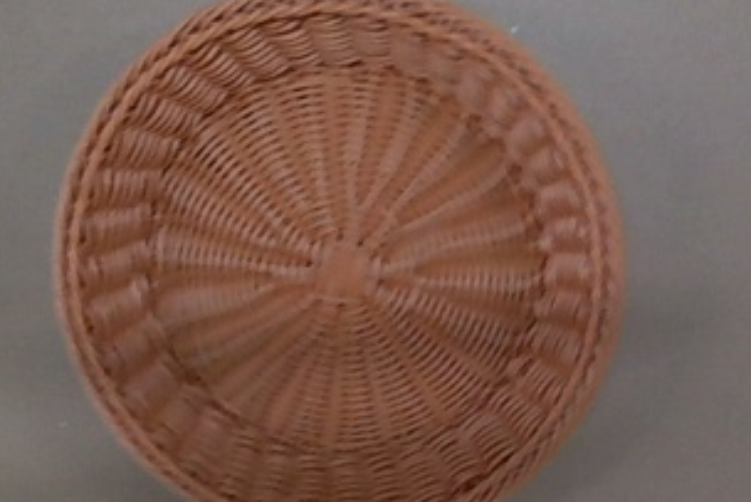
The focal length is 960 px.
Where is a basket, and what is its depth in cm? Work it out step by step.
Pixel: (337, 233)
Opposite edges: (58, 260), (621, 260)
Apparent span = 621 - 58 = 563 px
Actual span: about 28.7 cm
Distance from the camera = focal length * actual span / apparent span = 960 * 28.7 / 563 = 48.9 cm
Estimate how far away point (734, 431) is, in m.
0.579
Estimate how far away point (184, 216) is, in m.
0.525
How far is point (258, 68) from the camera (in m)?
0.493
